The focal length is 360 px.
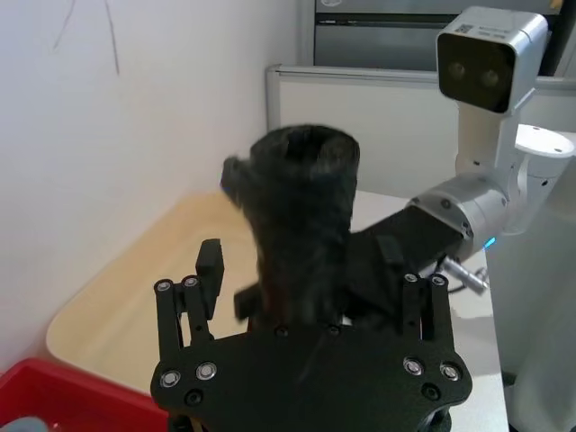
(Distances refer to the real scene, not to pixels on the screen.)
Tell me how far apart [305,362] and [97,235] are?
44.6 centimetres

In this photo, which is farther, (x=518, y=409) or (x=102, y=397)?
(x=518, y=409)

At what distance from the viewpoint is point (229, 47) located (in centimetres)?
69.7

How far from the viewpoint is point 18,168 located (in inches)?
13.82

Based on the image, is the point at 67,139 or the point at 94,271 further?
the point at 94,271

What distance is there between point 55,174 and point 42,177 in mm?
17

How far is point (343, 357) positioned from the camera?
0.109m

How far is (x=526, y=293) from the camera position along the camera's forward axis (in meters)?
0.964

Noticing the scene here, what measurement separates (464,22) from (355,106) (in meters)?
0.742

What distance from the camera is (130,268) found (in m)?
0.535

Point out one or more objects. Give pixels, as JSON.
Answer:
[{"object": "bag", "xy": [301, 235]}]

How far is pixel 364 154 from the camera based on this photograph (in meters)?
0.940

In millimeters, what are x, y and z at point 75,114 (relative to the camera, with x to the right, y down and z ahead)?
(-243, -117, 403)

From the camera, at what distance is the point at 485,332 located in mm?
553

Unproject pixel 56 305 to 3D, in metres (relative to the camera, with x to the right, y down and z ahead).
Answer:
(-0.279, 0.107, 0.423)

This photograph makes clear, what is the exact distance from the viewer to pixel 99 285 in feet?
1.570

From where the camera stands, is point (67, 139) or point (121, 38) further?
point (121, 38)

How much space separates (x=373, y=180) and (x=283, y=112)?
30.4 centimetres
